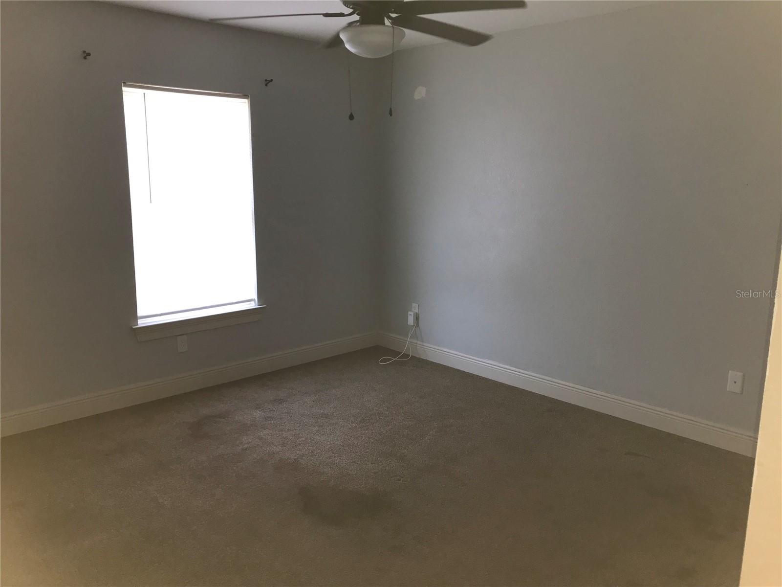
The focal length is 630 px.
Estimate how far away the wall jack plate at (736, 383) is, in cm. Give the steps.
Opposite edges: (735, 370), (735, 393)
True size ≈ 12.4 cm
Apparent size = 393 − 370 = 23 px
Depth = focal length × true size ÷ apparent size = 630 × 12.4 ÷ 23 = 339.7 cm
